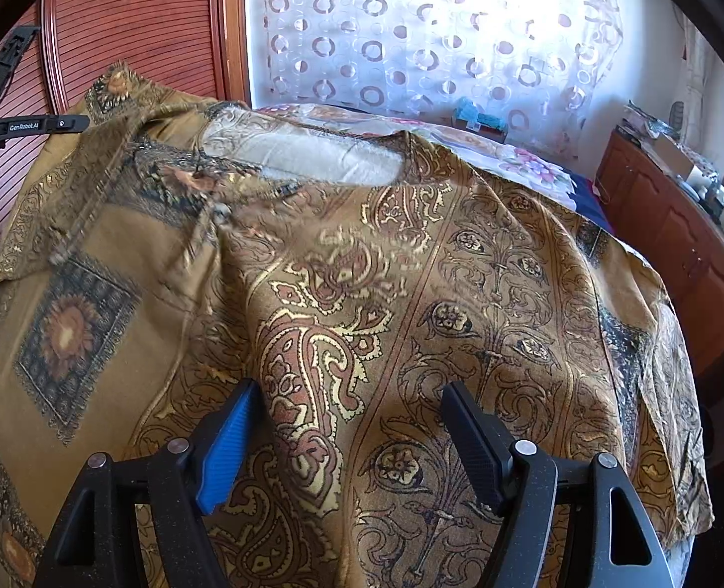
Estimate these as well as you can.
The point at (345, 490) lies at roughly 83 mm from the camera.
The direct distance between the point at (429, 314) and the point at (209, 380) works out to 103 mm.
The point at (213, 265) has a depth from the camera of 154 mm.
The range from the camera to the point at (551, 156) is 1496 mm.
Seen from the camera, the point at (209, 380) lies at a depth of 123 mm.
